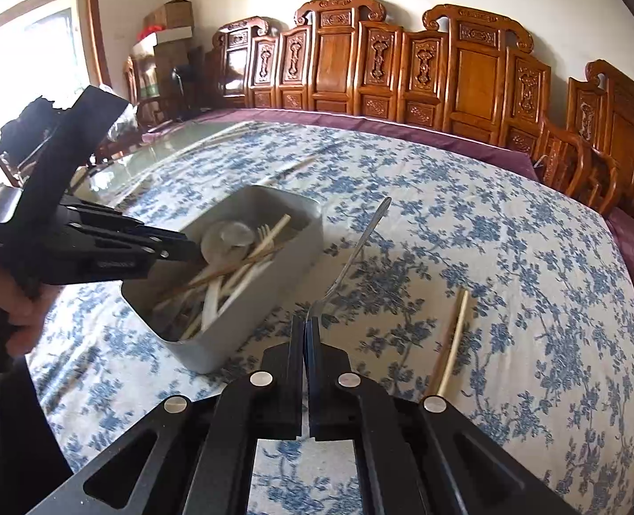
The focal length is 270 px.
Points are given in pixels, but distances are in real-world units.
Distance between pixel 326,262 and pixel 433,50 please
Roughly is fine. 121 centimeters
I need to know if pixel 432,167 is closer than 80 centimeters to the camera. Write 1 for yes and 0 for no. 1
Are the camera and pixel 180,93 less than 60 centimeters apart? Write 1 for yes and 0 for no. 0
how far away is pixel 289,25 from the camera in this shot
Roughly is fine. 115 centimeters
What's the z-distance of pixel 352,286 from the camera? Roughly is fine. 27 centimeters
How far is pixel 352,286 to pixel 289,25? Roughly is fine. 163 centimeters
